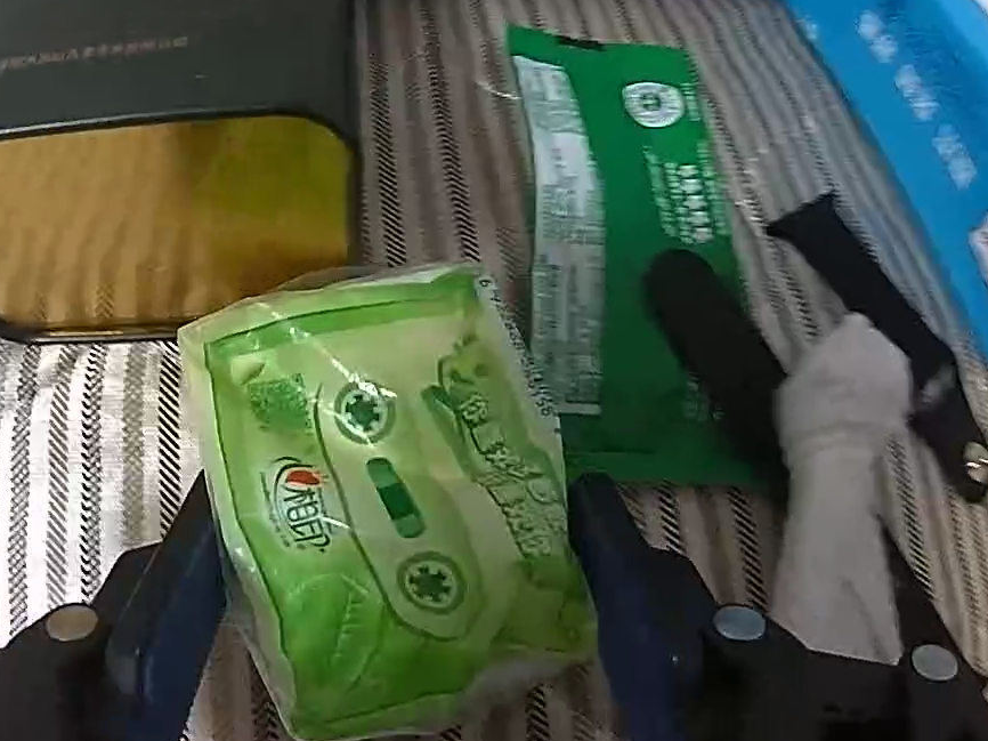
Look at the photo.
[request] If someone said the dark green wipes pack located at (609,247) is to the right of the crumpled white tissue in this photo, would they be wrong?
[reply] yes
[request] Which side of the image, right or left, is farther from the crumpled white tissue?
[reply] left
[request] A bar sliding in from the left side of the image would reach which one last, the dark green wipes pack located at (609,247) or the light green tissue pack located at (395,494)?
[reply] the dark green wipes pack
